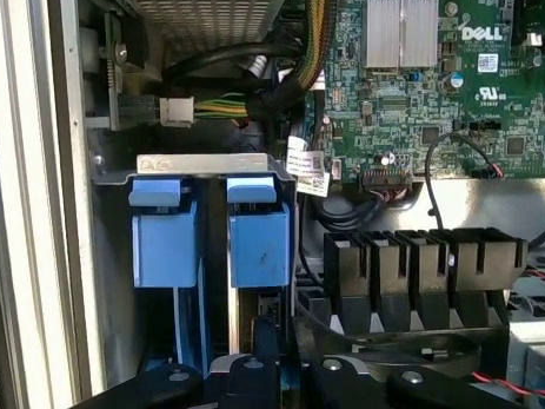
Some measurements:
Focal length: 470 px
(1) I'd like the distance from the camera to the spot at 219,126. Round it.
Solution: about 25 cm
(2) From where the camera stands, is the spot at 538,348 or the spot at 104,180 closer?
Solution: the spot at 104,180
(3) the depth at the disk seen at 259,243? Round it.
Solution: about 16 cm
